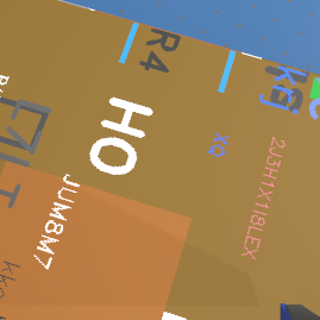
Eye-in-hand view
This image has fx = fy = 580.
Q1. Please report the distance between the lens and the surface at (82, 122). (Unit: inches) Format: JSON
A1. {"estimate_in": 6.8}

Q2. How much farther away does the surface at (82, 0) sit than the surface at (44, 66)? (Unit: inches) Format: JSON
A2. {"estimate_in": 1.2}

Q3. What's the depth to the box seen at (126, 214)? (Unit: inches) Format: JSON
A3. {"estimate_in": 6.5}

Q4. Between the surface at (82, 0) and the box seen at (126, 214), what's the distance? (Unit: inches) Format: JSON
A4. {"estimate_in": 3.4}

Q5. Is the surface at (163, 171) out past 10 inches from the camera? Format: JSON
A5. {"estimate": false}

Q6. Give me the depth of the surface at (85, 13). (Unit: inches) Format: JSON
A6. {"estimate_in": 7.2}

